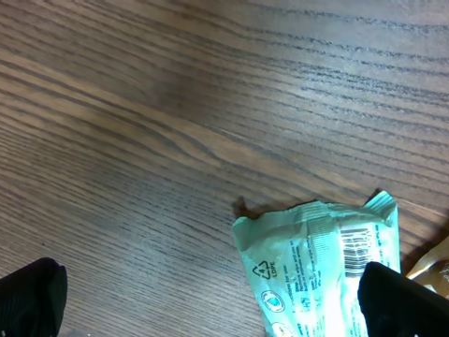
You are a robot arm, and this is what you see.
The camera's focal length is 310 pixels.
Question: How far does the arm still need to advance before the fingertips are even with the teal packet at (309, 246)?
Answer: Roughly 44 millimetres ahead of the tips.

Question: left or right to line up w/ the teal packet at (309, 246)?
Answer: My answer: right.

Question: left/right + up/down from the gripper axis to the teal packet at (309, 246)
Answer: Shift 50 millimetres to the right and 26 millimetres down.

